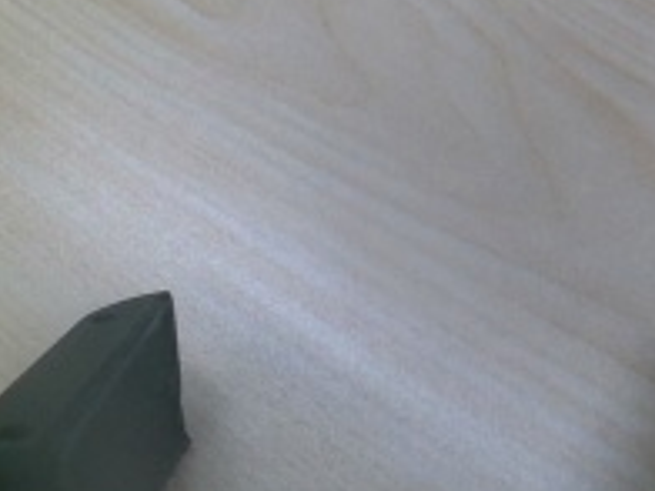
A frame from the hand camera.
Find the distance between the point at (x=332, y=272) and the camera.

114mm.

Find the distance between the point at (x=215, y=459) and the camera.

103mm.

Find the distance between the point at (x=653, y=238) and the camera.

114mm.

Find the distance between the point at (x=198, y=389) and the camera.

107mm.

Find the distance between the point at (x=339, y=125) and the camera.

126mm.

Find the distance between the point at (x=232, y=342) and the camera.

110mm.

